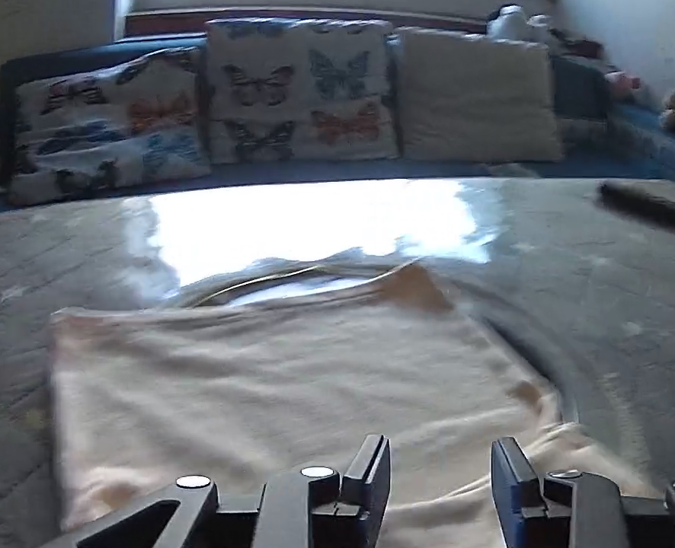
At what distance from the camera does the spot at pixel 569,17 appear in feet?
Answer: around 8.5 ft
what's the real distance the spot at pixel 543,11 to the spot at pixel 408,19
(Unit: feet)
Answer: around 3.2 ft
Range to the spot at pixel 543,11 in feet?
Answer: around 8.9 ft
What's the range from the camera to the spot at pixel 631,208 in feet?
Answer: around 2.1 ft
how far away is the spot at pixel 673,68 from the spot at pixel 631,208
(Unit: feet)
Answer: around 5.9 ft
